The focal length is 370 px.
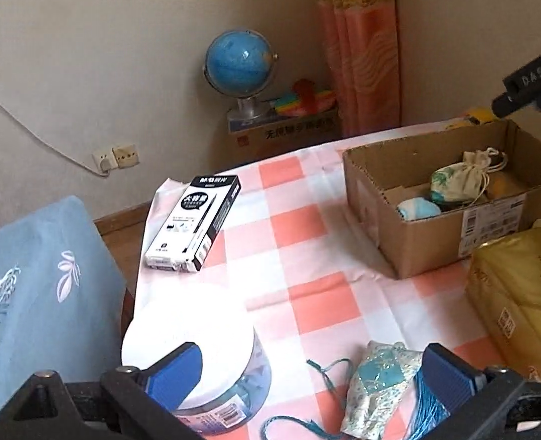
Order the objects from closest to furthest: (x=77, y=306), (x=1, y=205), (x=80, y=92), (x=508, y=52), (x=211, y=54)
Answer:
(x=508, y=52) → (x=77, y=306) → (x=211, y=54) → (x=80, y=92) → (x=1, y=205)

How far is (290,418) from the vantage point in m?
0.253

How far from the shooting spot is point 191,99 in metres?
1.269

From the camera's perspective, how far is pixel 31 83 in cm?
108.8

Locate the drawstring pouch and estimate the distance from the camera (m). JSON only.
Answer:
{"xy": [459, 175], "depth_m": 0.394}

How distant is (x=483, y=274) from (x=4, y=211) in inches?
67.94

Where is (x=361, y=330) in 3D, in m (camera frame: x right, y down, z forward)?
(0.076, 0.093, 0.300)

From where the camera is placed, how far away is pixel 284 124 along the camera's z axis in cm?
111.4

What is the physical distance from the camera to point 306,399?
0.867ft

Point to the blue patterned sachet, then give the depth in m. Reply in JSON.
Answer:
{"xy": [379, 386], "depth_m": 0.233}

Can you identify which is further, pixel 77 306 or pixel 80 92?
pixel 80 92

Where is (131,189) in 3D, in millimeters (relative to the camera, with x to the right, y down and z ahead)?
(-557, -129, 1429)

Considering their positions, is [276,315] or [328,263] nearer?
[276,315]

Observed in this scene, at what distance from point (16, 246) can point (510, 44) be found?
103.1cm

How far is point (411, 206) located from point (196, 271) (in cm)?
23.4

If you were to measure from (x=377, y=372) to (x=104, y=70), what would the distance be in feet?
4.207

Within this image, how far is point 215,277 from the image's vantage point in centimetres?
39.2

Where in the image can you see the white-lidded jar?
(195, 338)

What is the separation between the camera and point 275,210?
456 mm

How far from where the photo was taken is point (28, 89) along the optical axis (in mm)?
1096
